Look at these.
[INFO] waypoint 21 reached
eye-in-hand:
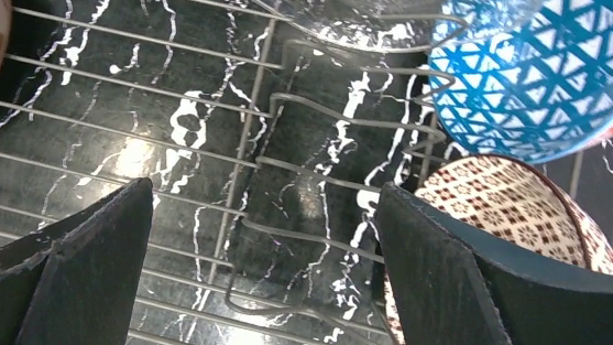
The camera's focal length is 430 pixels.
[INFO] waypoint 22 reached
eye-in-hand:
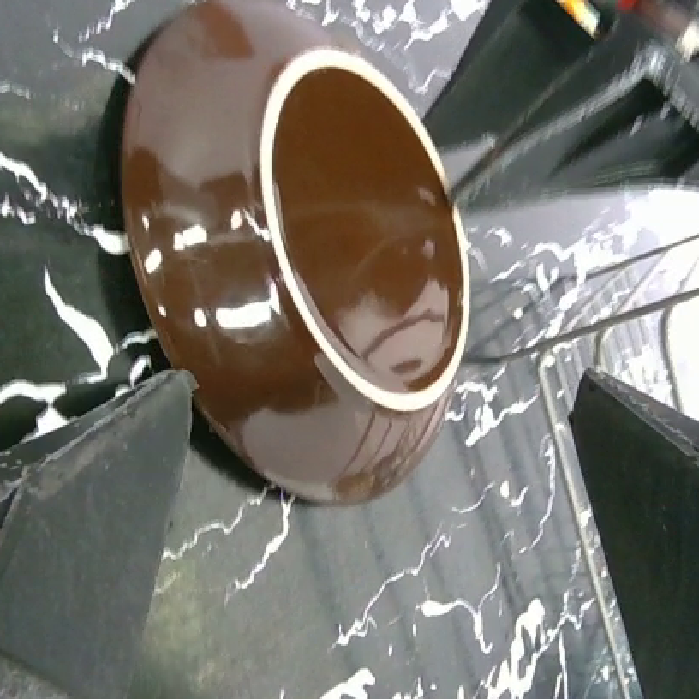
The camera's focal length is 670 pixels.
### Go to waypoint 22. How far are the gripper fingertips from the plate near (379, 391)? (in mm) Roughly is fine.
~26 millimeters.

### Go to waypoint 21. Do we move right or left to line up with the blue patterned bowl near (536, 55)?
Right.

